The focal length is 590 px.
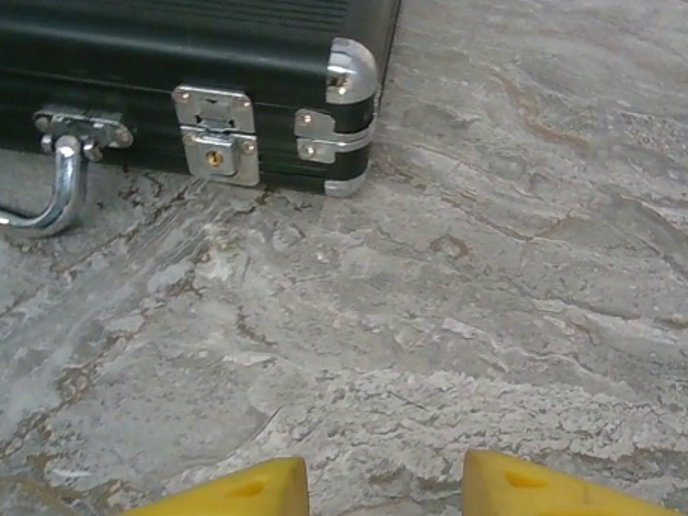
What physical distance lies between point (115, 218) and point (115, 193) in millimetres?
12

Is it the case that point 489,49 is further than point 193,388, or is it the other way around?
point 489,49

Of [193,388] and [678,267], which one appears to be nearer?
[193,388]

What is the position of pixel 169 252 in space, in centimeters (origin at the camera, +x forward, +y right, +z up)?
(21.9, -6.3, 0.2)

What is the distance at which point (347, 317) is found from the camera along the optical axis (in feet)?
0.67

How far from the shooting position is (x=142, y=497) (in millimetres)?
164

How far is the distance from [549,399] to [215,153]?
144 millimetres

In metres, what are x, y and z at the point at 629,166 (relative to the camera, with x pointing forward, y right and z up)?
(0.258, 0.129, 0.041)

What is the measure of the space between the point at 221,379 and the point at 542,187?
15.3cm

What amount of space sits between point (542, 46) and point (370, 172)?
0.481 ft

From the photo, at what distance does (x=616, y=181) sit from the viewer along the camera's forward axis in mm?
252

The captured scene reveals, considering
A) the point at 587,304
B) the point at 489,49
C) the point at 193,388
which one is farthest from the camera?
the point at 489,49

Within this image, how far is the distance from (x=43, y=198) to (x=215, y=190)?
0.06 m

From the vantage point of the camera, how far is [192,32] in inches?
7.67

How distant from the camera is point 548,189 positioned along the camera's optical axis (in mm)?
247

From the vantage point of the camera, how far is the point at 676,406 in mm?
184

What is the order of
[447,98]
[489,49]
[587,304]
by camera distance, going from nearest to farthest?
[587,304] → [447,98] → [489,49]

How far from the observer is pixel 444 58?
12.07 inches

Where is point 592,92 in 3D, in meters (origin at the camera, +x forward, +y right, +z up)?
(0.294, 0.127, 0.085)

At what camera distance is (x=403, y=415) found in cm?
18.1

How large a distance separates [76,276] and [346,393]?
0.340 ft

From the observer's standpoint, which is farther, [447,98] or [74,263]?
[447,98]

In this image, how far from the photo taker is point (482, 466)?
8.2cm
